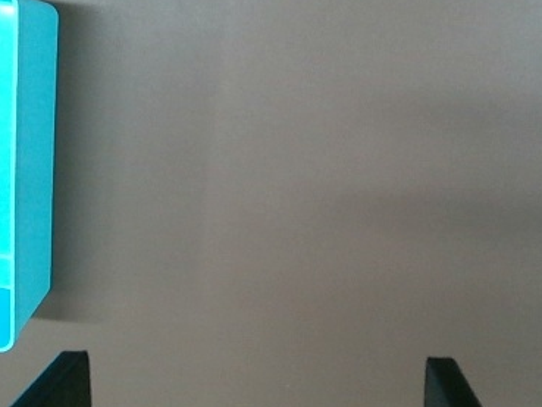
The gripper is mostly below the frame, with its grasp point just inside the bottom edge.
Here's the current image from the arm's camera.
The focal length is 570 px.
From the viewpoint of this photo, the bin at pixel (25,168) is 501 millimeters away.
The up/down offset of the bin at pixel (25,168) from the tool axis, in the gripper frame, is 37 millimeters up.
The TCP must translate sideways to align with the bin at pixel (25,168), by 227 millimeters to the left.
